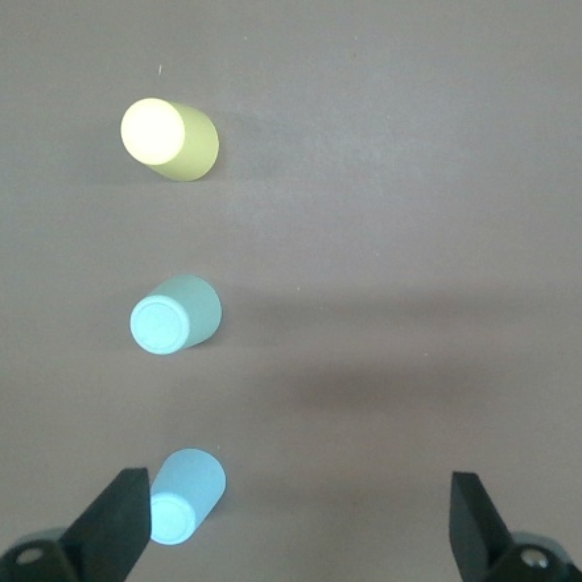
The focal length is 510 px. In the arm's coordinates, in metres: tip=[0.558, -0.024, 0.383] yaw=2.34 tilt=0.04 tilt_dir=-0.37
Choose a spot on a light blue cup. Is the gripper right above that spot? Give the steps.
Light blue cup: pixel (180, 314)
Going straight down, the gripper lands at: (338, 305)
Offset right in the picture ≈ -0.143 m
Offset up in the picture ≈ 0.005 m
Picture right, in the arm's axes = (cos(yaw), sin(yaw)) = (cos(2.34), sin(2.34)) = (-0.696, 0.718)
Picture up, in the arm's axes = (-sin(yaw), cos(yaw)) = (-0.718, -0.696)
Move = offset right × picture right + offset up × picture up = -0.143 × (-0.696, 0.718) + 0.005 × (-0.718, -0.696) = (0.096, -0.106) m
Target = tip + move = (0.558, -0.024) + (0.096, -0.106) = (0.654, -0.130) m
Length of the move = √(0.096² + (-0.106)²) = 0.143 m
Lined up (within 0.02 m)? 0.143 ≥ 0.02, so no
